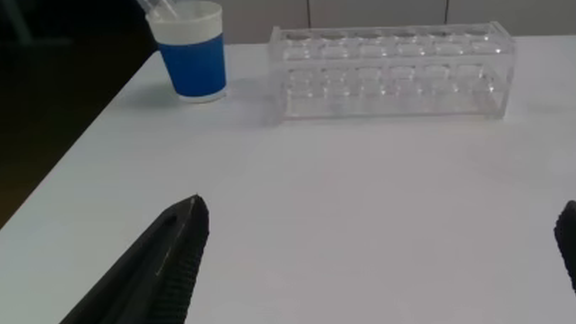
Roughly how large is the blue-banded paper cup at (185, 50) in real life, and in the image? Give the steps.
Actual size ~ 10.4 cm
Opposite edges: (183, 4), (189, 101)
Size in the image = sqrt((189 - 183)**2 + (101 - 4)**2) = 97 px
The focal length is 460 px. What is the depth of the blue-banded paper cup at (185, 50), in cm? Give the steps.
Distance from the camera = focal length * actual size / size in the image = 460 * 10.4 / 97 = 49.3 cm
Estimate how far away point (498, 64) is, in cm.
44.6
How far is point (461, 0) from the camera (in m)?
1.26
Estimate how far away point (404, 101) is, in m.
0.47
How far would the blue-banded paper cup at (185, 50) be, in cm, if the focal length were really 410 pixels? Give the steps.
Distance from the camera = focal length * actual size / size in the image = 410 * 10.4 / 97 = 44.0 cm
